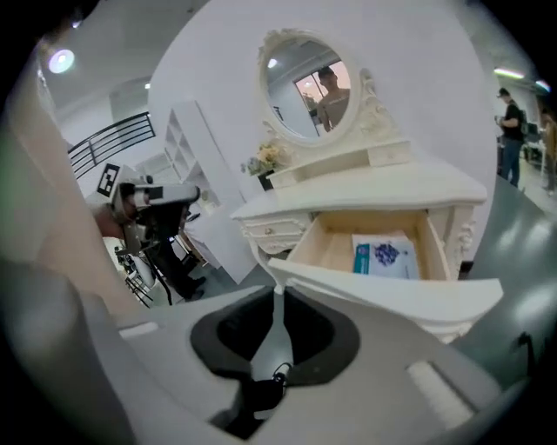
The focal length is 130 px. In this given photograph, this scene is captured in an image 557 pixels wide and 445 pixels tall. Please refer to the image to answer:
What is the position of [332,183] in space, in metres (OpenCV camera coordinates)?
(0.218, -0.152, 0.504)

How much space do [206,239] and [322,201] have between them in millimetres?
1138

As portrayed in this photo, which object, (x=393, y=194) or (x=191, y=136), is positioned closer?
(x=393, y=194)

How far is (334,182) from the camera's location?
499mm

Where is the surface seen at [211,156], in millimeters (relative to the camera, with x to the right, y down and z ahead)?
(-673, -656, 1163)

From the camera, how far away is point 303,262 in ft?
1.16

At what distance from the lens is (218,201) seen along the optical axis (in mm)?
1261

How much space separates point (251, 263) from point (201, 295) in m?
0.82

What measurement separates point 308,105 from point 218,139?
37.88 inches

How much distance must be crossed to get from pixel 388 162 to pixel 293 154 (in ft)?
1.73

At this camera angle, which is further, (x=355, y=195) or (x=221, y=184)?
(x=221, y=184)

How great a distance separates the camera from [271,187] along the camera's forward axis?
0.91 m

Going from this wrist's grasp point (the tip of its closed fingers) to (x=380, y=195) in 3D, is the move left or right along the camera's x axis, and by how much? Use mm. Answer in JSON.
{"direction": "right", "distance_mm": 264}

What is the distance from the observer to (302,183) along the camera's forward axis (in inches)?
27.41

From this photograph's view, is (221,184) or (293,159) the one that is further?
(221,184)

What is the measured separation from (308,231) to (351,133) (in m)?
0.55

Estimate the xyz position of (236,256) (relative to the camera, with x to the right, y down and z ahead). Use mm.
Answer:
(-460, 392, 1361)

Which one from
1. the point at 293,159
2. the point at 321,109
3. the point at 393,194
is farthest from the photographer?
the point at 293,159

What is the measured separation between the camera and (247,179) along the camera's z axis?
1197 mm

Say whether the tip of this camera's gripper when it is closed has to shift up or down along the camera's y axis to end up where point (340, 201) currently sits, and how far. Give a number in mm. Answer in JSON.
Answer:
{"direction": "up", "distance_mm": 107}

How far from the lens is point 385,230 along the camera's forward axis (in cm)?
34.7

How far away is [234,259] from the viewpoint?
1.34 meters

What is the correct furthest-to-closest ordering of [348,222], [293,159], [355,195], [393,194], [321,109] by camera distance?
1. [293,159]
2. [321,109]
3. [348,222]
4. [355,195]
5. [393,194]

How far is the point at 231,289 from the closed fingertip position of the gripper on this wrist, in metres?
1.54

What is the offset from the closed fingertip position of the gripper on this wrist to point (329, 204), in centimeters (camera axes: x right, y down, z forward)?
(15.5, -10.0, 26.1)

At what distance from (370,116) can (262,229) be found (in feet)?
2.42

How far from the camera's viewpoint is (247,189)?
129.3cm
